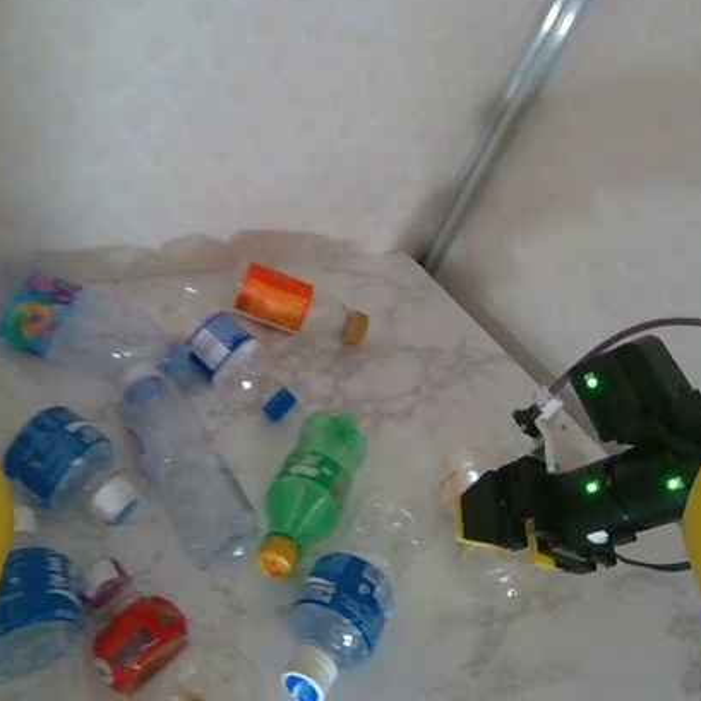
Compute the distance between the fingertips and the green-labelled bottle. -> 17.4 inches
